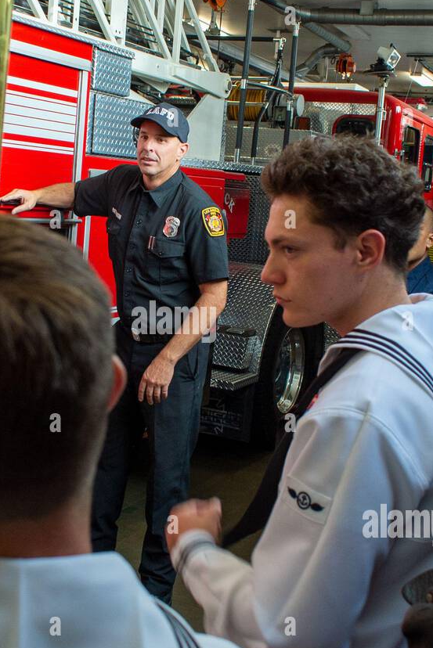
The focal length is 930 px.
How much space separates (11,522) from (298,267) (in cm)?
112

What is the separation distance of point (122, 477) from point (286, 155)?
236 centimetres

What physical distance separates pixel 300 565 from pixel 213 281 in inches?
108

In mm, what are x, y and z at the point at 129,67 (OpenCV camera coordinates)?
(-507, -1490, 5448)

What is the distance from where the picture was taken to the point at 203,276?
13.5 feet

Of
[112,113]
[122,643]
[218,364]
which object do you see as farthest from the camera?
[218,364]

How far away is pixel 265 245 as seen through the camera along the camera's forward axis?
743 centimetres

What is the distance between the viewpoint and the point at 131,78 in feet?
20.9

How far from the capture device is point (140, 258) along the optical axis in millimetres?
4116

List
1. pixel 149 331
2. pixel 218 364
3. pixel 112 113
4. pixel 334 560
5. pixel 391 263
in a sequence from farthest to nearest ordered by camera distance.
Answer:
pixel 218 364 → pixel 112 113 → pixel 149 331 → pixel 391 263 → pixel 334 560

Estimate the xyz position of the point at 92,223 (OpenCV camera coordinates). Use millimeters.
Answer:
(-677, -549, 5076)

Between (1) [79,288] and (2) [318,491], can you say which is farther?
(2) [318,491]

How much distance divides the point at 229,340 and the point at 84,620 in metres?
5.67

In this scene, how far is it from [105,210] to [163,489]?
4.60 ft

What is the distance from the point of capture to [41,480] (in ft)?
2.57

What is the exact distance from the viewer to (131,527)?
487 cm

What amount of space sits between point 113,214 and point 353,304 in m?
2.64

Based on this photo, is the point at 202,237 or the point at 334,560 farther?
the point at 202,237

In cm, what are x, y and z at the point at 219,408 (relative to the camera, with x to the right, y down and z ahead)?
(2, 57, 625)

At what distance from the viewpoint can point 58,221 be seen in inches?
186

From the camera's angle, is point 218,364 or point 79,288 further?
point 218,364

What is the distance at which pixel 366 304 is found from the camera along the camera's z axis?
1.82 metres

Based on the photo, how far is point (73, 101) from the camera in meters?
4.97
